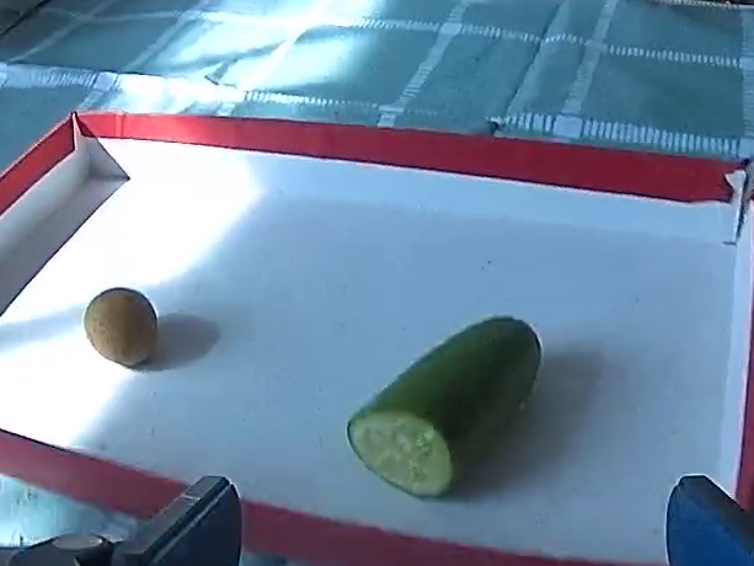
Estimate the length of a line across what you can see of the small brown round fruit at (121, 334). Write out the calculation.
True size ~ 2.7 cm
Edges: (121, 288), (121, 367)
Size in pixels = 367 - 288 = 79 px
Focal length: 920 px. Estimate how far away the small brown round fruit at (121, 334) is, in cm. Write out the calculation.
Distance from the camera = focal length * true size / size in pixels = 920 * 2.7 / 79 = 31.4 cm
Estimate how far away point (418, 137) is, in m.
0.38
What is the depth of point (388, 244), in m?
0.37
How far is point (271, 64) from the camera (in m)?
0.51
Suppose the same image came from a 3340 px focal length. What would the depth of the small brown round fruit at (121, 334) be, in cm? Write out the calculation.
Distance from the camera = focal length * true size / size in pixels = 3340 * 2.7 / 79 = 114.2 cm
